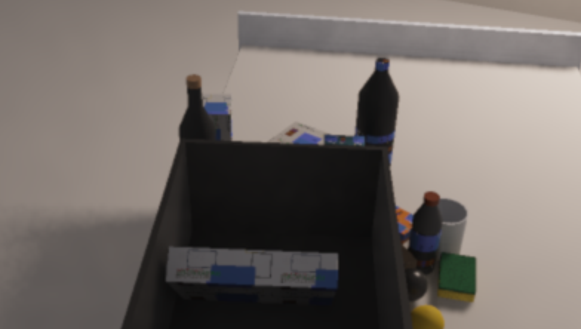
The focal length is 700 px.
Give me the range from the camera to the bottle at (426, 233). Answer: 1.31 metres.
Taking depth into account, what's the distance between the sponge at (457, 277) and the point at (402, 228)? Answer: 0.17 metres.
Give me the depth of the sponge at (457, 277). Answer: 1.33 metres.
